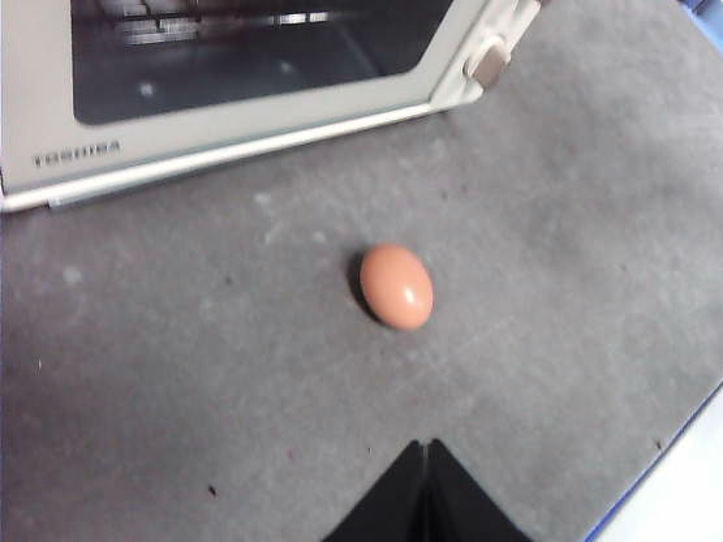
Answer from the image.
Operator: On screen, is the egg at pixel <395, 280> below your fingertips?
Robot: no
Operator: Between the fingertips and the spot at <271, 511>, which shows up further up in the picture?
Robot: the fingertips
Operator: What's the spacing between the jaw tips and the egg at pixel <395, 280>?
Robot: 0.250 metres
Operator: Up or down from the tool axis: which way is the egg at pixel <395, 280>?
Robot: down
